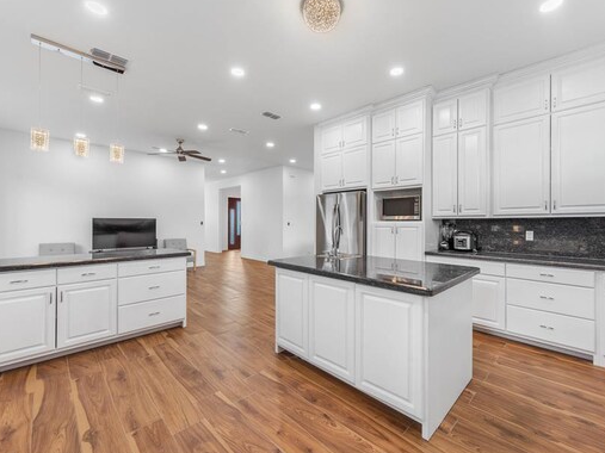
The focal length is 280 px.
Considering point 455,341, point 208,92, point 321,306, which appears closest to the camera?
point 455,341

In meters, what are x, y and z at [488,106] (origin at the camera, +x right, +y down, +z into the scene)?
(2.08, -1.33, 3.00)

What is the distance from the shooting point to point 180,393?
216 centimetres

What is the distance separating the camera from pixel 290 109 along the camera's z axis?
394 cm

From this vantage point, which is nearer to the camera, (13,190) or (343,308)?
(343,308)

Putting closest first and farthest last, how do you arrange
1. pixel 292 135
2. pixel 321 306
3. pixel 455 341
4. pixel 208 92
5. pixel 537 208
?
pixel 455 341 < pixel 321 306 < pixel 537 208 < pixel 208 92 < pixel 292 135

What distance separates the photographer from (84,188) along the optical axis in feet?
19.7

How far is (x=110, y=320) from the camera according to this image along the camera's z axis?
2.96 meters

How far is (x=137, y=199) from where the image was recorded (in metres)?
6.64

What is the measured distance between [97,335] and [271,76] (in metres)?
3.15

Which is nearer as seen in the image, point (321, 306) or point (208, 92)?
point (321, 306)

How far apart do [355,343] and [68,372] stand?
241 cm

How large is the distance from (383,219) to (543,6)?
8.16 feet

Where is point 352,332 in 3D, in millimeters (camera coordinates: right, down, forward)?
(360, 735, 1980)

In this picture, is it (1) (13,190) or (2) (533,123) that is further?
(1) (13,190)

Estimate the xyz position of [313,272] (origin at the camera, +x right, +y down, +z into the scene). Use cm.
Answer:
(9, 35, 220)

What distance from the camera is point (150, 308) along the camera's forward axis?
3226 mm

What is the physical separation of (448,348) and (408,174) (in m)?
2.24

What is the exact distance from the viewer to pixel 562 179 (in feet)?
8.58

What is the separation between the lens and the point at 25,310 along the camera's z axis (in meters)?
2.54

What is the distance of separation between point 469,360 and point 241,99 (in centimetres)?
369

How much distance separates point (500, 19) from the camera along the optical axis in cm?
206

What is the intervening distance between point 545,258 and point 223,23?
12.0 ft
